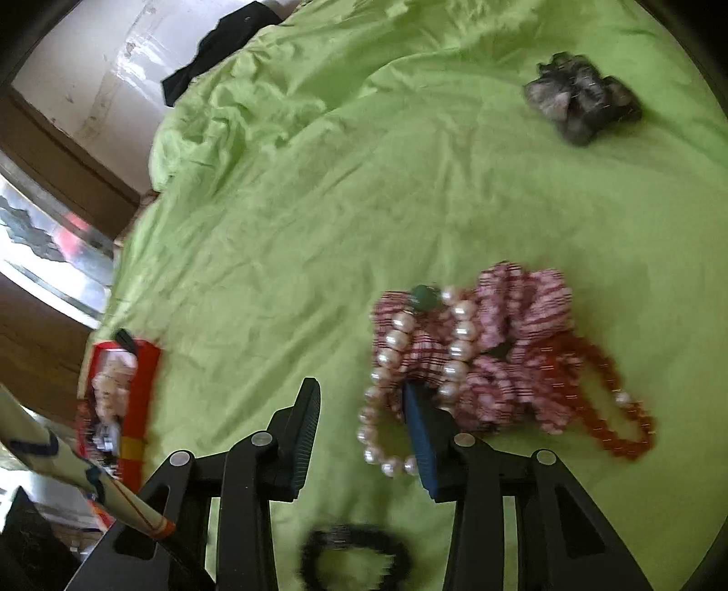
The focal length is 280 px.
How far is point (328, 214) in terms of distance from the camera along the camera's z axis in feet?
0.654

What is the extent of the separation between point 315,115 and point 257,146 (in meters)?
0.108

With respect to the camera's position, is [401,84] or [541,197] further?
[401,84]

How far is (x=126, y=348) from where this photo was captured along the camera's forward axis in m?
0.222

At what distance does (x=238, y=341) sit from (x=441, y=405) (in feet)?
0.496

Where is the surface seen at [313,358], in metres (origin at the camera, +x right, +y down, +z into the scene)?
(-0.026, 0.025, 0.154)

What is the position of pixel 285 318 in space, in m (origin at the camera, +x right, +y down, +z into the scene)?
(-0.048, 0.003, 0.177)

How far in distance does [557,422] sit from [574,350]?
2.9 centimetres

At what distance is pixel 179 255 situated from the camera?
331 millimetres

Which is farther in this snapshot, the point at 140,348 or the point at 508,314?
the point at 140,348

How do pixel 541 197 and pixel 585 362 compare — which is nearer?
pixel 585 362

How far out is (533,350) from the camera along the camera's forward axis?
0.089 m

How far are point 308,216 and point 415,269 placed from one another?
0.361 ft

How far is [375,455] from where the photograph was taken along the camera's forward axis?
10.7 cm

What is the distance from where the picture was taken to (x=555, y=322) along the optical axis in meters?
0.089

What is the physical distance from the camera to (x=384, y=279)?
15.3cm

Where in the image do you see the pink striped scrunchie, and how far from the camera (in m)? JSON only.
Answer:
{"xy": [501, 346], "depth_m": 0.098}

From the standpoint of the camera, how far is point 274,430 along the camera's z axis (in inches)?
3.29
